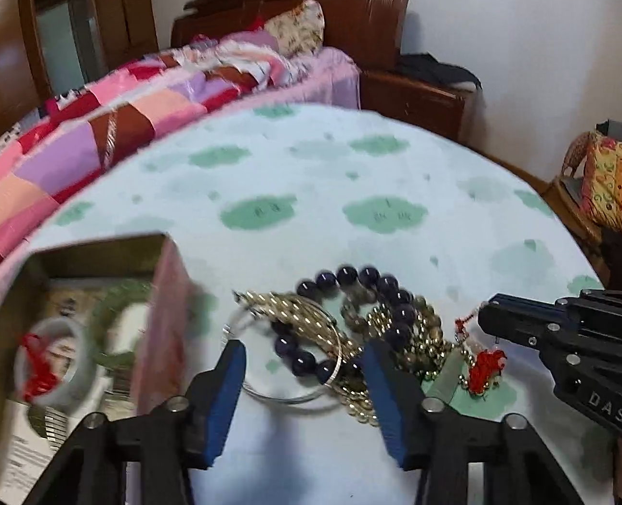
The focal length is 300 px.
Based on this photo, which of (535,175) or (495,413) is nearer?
(495,413)

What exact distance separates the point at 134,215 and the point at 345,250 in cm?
20.6

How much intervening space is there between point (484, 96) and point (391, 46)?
0.567 meters

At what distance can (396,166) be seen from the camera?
0.961ft

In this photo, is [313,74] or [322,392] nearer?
[322,392]

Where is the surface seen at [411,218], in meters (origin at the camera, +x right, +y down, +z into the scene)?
(0.084, -0.029, 0.239)

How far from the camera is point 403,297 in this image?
163 millimetres

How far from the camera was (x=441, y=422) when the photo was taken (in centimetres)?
6.3

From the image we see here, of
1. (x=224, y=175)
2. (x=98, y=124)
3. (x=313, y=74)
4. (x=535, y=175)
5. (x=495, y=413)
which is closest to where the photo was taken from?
(x=495, y=413)

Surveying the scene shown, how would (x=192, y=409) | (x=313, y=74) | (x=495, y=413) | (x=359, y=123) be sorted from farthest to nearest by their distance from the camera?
(x=313, y=74), (x=359, y=123), (x=495, y=413), (x=192, y=409)

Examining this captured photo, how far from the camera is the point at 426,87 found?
1121 mm

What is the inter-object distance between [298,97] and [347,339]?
111.1 cm

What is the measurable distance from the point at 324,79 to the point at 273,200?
115.6 cm

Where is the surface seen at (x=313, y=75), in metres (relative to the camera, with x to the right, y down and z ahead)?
(0.016, -0.793, 1.159)

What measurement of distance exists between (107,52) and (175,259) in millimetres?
3321

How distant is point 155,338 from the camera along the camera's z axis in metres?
0.125

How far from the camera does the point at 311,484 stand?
11.0 centimetres

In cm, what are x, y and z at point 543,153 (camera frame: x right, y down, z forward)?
(129.9, -57.7, 120.8)

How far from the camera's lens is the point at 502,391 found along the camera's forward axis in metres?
0.132

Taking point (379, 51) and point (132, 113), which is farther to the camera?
point (379, 51)

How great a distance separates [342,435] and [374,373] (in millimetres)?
57

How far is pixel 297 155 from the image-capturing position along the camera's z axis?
0.310m

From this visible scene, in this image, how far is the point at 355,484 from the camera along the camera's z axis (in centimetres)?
10.9
